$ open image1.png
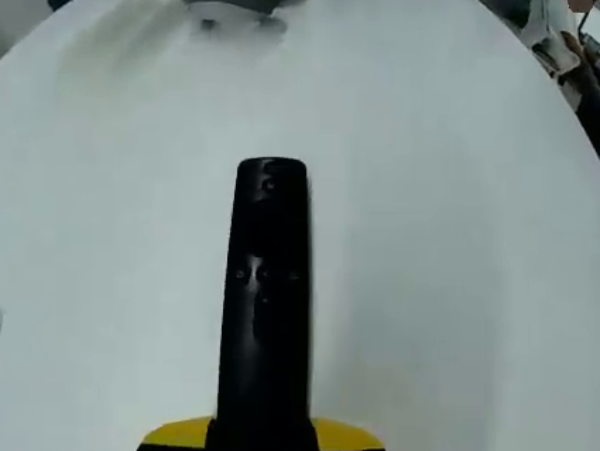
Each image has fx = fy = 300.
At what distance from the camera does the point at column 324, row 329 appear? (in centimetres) 13.9 centimeters from the camera.
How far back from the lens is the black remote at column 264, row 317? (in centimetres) Maybe 11.3 centimeters.
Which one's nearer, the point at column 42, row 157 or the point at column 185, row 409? It looks like the point at column 185, row 409 is nearer.
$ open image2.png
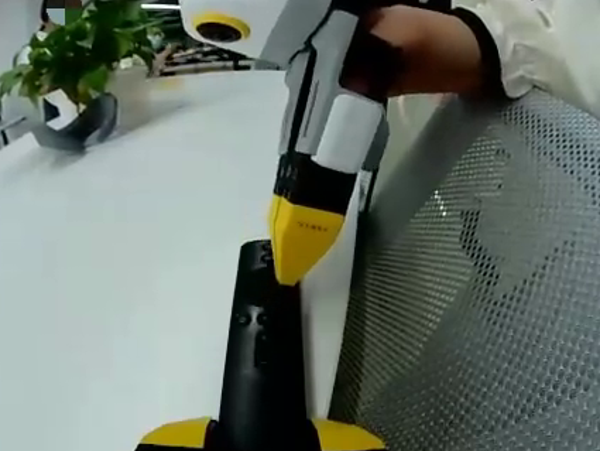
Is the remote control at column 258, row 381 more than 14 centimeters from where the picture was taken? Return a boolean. False
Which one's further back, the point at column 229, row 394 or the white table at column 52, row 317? The white table at column 52, row 317 is further away.
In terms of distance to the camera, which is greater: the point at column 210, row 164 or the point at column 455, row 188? the point at column 210, row 164
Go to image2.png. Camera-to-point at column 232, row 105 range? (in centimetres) That's 60.7 centimeters.
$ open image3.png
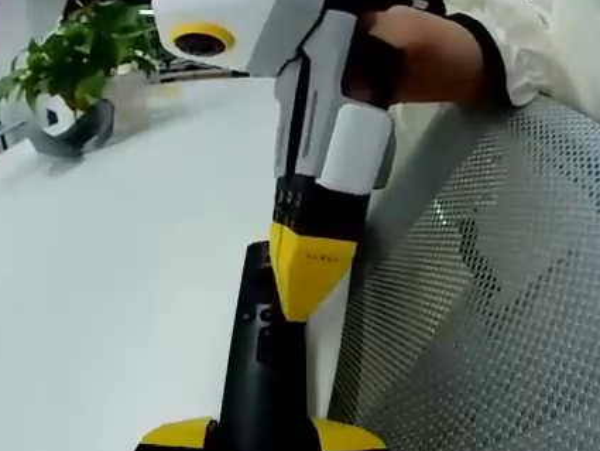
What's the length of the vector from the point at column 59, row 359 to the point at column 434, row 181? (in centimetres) My estimate is 26.8 centimeters.
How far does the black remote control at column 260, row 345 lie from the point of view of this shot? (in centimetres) 13.2 centimeters, roughly.
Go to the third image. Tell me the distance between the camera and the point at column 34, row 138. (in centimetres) Maybe 33.7 centimeters.
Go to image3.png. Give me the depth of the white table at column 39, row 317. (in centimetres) Approximately 14.7 centimeters.
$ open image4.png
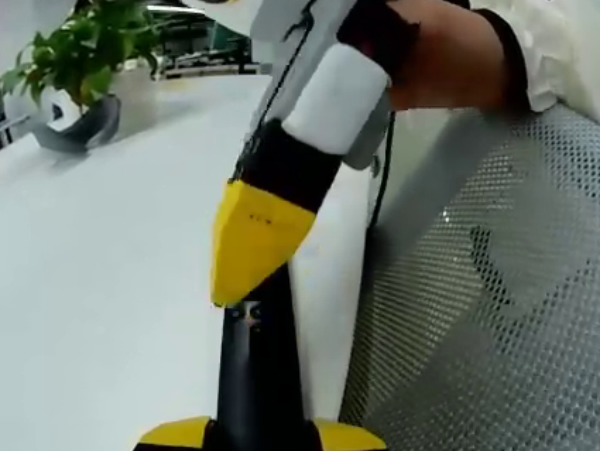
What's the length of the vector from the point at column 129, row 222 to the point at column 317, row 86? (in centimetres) I get 23.6 centimeters.
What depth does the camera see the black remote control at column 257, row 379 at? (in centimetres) I'd say 11.1 centimeters.
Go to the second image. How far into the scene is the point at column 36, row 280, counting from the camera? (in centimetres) Around 17.4 centimeters.
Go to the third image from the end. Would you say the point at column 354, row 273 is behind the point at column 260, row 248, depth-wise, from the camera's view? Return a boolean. True
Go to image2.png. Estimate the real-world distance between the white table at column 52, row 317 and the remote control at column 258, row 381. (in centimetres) It's about 16.2 centimeters.
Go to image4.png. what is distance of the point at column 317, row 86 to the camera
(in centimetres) I'd say 7.4 centimeters.
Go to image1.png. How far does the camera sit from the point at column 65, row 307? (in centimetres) Somewhere near 13.3 centimeters.
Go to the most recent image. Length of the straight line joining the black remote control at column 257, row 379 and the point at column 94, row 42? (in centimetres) roughly 54.4 centimeters
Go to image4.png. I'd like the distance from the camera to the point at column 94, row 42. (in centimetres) Around 34.2 centimeters.
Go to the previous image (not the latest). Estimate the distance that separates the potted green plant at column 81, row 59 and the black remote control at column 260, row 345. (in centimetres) ~58.5 centimeters
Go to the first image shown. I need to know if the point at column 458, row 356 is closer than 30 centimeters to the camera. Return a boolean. True
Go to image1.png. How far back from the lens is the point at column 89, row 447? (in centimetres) I'd estimate 9.8 centimeters.
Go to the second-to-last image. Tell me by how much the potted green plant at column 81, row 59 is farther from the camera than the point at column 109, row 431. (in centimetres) Around 28.1 centimeters, I think.
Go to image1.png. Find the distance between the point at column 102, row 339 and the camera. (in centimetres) It's 12.7 centimeters away.
